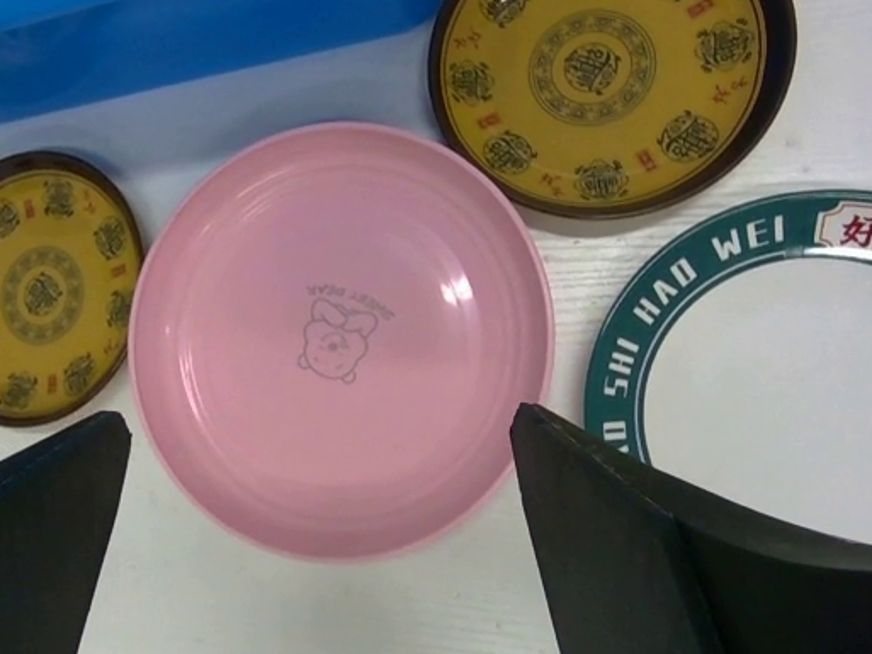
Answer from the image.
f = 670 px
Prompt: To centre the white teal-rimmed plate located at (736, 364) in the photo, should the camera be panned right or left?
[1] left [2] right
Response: 2

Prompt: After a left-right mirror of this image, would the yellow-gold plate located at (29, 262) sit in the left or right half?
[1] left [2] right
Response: 2

